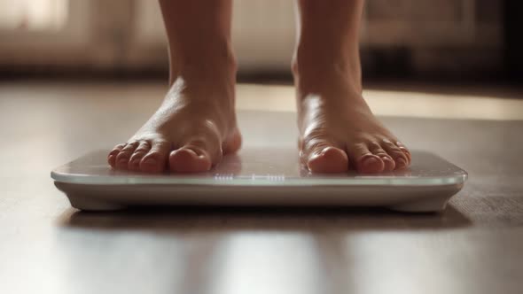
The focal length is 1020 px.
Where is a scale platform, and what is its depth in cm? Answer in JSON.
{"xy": [261, 182], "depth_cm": 73.2}
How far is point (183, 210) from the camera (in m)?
0.767
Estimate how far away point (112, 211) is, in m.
0.760
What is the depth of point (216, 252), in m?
0.660
